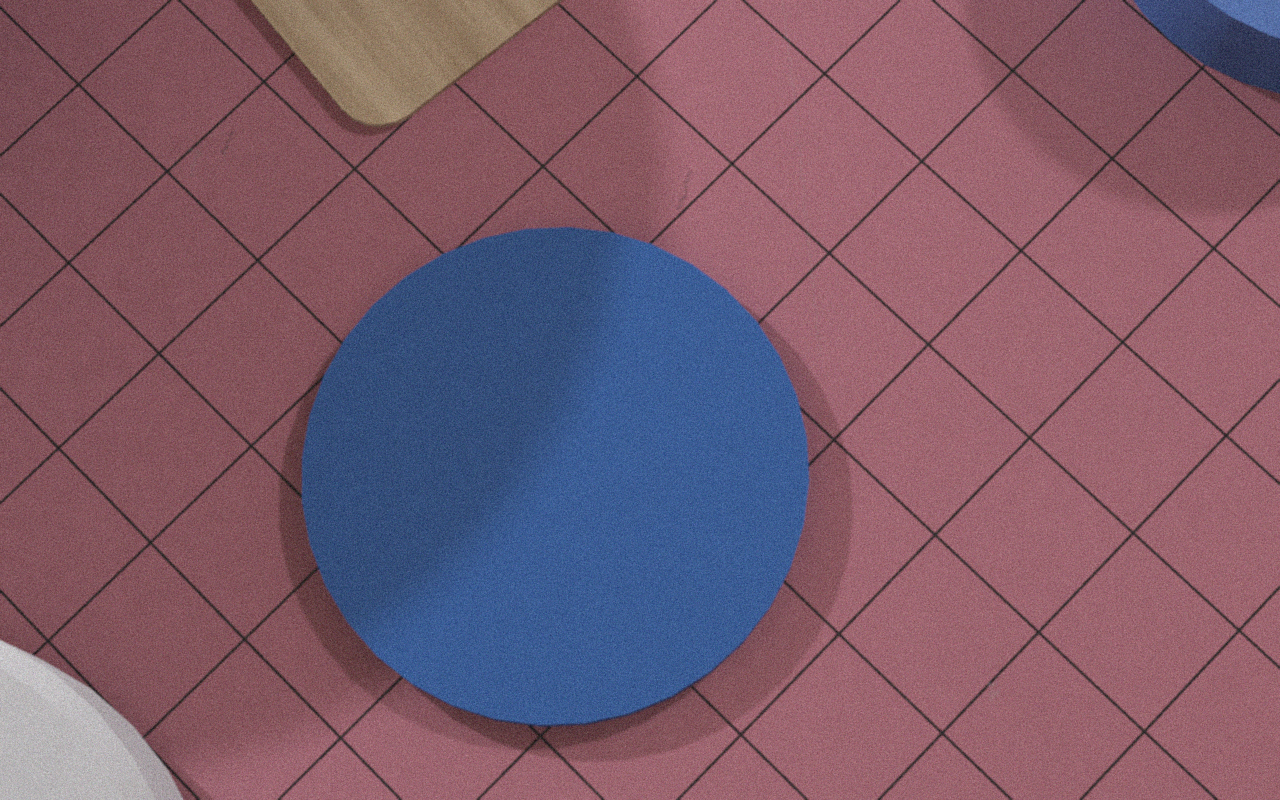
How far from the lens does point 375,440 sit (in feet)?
1.461

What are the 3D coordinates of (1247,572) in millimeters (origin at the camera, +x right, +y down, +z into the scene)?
(114, 32, 439)

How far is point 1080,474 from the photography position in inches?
17.50

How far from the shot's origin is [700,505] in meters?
0.441

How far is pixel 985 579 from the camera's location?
0.440m

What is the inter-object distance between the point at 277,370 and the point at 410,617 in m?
0.056

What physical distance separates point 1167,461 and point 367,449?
152 mm

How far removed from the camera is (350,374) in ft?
1.472

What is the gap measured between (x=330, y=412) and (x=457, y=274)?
0.036 m

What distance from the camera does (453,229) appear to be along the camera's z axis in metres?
0.459

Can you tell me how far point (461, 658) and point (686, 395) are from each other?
6.6cm

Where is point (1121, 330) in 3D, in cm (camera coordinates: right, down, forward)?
(9.3, -1.3, 45.1)

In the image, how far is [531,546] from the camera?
0.440 metres

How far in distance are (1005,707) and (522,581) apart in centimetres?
9.3

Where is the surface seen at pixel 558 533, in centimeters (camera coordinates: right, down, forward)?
(-1.5, 2.5, 44.0)

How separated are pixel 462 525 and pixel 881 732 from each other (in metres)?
0.087

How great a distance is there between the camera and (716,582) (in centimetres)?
43.7

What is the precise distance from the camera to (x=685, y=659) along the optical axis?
43.4cm
